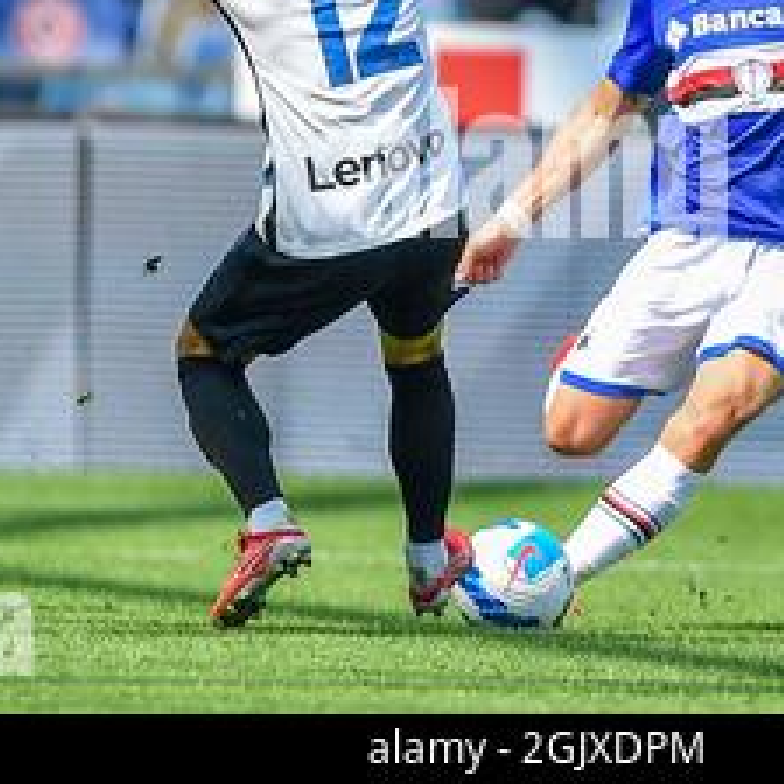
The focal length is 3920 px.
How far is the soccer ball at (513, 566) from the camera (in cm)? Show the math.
Opposite edges: (454, 585), (574, 585)
True size ~ 30.2 cm
Apparent size = 574 - 454 = 120 px
Depth = focal length * true size / apparent size = 3920 * 30.2 / 120 = 986.5 cm
